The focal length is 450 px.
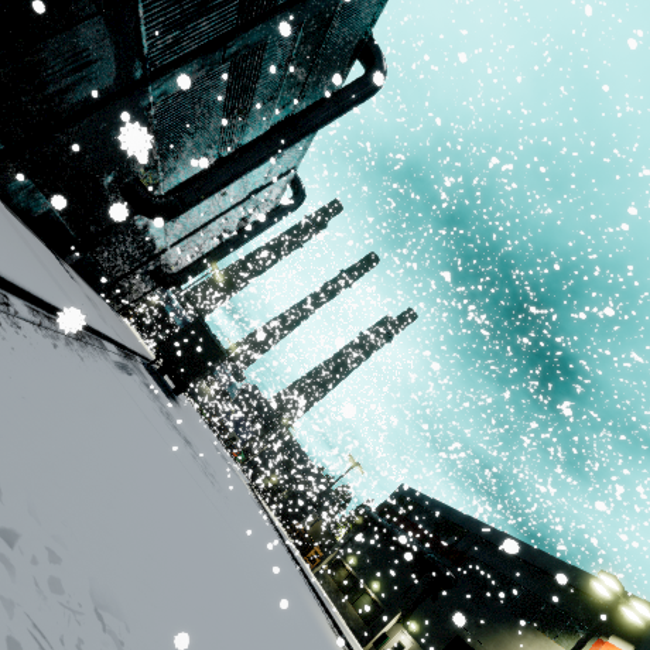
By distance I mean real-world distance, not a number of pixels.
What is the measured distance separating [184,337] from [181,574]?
20616 millimetres

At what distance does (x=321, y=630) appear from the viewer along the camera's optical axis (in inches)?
564

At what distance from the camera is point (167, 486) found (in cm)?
740

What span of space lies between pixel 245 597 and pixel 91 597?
5.15 m

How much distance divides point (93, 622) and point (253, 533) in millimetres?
14671

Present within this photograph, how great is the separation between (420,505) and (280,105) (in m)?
30.4

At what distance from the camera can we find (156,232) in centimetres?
2355

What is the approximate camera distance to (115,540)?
370cm

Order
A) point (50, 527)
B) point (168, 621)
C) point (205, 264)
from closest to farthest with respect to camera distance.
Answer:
1. point (50, 527)
2. point (168, 621)
3. point (205, 264)

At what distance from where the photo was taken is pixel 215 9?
1175 centimetres

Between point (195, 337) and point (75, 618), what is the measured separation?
22.9 m

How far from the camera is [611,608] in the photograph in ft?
60.7

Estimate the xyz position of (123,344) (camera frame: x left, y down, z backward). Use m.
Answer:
(7.73, 0.76, -16.71)

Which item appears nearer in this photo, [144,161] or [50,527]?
[50,527]

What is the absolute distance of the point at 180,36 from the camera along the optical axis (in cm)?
1168

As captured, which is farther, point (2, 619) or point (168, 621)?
point (168, 621)

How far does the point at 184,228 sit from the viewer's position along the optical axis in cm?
2619

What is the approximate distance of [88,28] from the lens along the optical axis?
950cm

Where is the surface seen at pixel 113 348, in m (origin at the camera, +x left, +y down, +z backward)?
(7.03, 0.79, -14.46)

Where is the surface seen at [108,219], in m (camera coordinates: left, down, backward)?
(8.96, -4.29, -18.22)

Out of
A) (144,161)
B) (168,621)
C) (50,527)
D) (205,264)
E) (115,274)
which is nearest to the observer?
(50,527)

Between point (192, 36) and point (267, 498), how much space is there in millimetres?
60607
